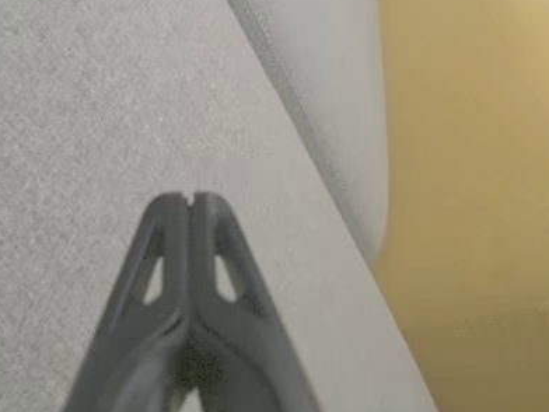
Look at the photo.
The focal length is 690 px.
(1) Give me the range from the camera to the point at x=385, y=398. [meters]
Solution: ~0.468 m
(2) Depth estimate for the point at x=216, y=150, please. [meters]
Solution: ~0.328 m
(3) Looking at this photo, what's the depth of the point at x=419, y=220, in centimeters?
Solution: ~95.0 cm
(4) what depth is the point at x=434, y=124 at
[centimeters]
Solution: ~109.2 cm
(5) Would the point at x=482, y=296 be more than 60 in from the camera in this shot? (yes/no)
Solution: No
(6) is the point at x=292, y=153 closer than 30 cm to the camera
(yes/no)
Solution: No
